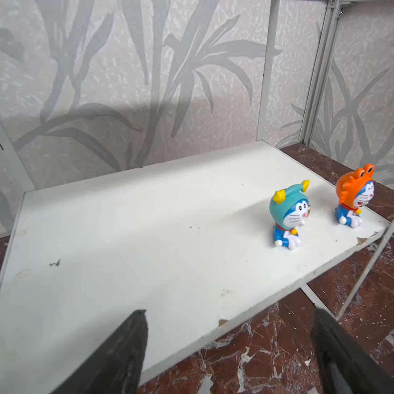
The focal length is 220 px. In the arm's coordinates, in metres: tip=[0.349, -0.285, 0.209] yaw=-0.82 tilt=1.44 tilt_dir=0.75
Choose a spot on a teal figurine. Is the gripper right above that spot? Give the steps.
Teal figurine: pixel (289, 218)
Where the gripper would land: (226, 363)
Gap right in the picture: about 0.044 m
Gap up in the picture: about 0.070 m
Picture right, in the arm's axes = (cos(yaw), sin(yaw)) = (cos(-0.82), sin(-0.82)) = (0.682, -0.731)
Picture up, in the arm's axes = (-sin(yaw), cos(yaw)) = (0.731, 0.682)
Move = gap right * picture right + gap up * picture up = 0.044 * (0.682, -0.731) + 0.070 * (0.731, 0.682) = (0.081, 0.016) m
New position = tip + move = (0.349, -0.285) + (0.081, 0.016) = (0.430, -0.269) m
Length of the move = sqrt(0.081^2 + 0.016^2) = 0.083 m
Lined up (within 0.02 m)? 0.083 >= 0.02, so no
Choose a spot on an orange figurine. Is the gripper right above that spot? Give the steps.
Orange figurine: pixel (354, 200)
Where the gripper would land: (226, 363)
Gap right in the picture: about 0.103 m
Gap up in the picture: about 0.096 m
Picture right, in the arm's axes = (cos(yaw), sin(yaw)) = (cos(-0.82), sin(-0.82)) = (0.682, -0.731)
Picture up, in the arm's axes = (-sin(yaw), cos(yaw)) = (0.731, 0.682)
Move = gap right * picture right + gap up * picture up = 0.103 * (0.682, -0.731) + 0.096 * (0.731, 0.682) = (0.140, -0.010) m
New position = tip + move = (0.349, -0.285) + (0.140, -0.010) = (0.489, -0.295) m
Length of the move = sqrt(0.140^2 + (-0.010)^2) = 0.140 m
Lined up (within 0.02 m)? 0.140 >= 0.02, so no
